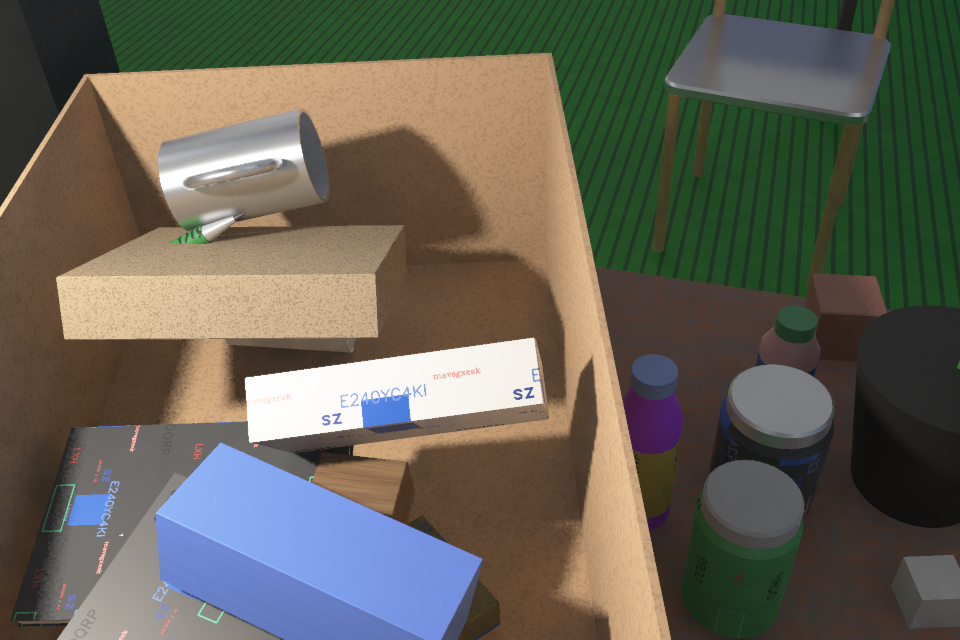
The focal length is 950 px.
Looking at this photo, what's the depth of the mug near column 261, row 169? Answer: 0.676 metres
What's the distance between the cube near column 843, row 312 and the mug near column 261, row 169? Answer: 0.485 metres
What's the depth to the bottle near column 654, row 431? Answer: 0.633 metres
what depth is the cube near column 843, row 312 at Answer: 0.795 metres
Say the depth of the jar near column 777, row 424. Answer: 0.637 metres
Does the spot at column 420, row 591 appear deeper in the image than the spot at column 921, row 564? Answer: No
